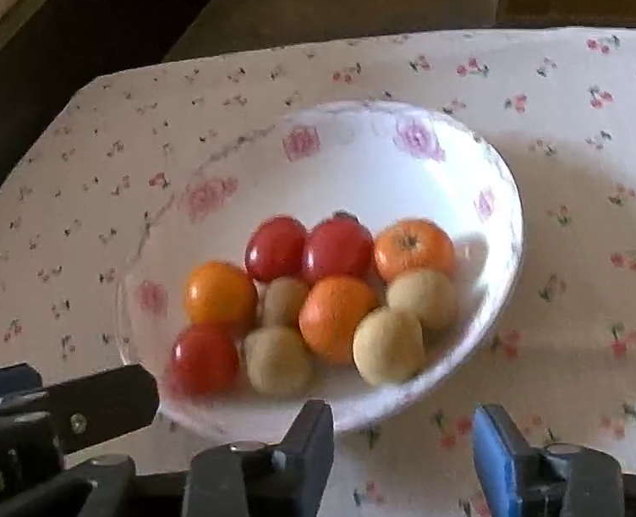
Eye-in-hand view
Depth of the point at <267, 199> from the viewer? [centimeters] 33.3 centimeters.
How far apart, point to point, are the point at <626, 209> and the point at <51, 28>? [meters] 0.522 meters.
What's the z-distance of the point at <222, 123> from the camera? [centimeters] 41.6 centimeters.
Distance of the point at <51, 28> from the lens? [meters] 0.538 meters.
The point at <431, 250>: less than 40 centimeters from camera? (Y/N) Y.
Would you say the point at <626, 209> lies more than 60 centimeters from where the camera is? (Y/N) N.
